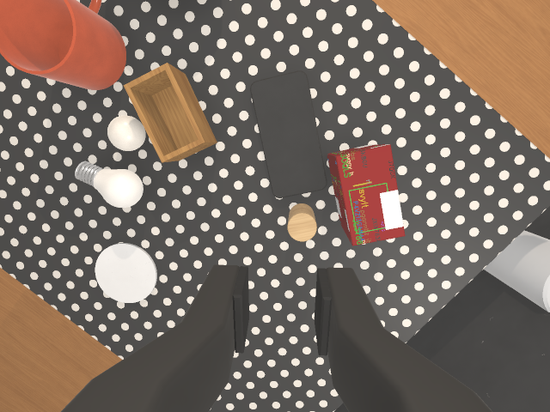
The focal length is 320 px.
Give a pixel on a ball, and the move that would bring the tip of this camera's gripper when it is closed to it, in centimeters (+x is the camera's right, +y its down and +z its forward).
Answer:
(126, 133), offset (-17.5, -11.0, 28.6)

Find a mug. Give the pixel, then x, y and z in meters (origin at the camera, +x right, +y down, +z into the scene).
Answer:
(50, 39), at (-0.268, -0.199, 0.387)

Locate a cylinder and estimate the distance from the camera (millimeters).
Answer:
(302, 222), 361 millimeters

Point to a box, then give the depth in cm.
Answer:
[367, 193], 31.5 cm

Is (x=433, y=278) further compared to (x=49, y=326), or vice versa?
(x=49, y=326)

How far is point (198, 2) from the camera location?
38.5cm

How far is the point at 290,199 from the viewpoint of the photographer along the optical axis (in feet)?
1.380

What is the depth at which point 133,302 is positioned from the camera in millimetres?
459

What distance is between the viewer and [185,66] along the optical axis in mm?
400

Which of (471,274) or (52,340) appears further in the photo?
(52,340)

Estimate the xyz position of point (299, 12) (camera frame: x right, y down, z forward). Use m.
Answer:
(0.029, -0.227, 0.380)

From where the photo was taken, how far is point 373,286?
0.434m

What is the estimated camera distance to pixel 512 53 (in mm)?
1067

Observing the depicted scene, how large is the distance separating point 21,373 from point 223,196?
1.635 metres

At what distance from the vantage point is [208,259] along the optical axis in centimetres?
44.4

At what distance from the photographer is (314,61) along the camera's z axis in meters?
0.388

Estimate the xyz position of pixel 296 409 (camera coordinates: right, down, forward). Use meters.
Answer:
(0.031, 0.300, 0.477)

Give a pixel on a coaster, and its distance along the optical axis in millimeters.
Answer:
(125,273), 451 millimeters

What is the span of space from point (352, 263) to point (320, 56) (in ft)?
0.866

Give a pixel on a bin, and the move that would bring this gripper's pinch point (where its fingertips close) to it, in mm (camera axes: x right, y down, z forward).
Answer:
[170,113], offset (-134, -142, 315)

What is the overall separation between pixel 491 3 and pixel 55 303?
1.413 meters

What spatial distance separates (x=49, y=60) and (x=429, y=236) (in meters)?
0.513

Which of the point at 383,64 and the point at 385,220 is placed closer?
the point at 385,220
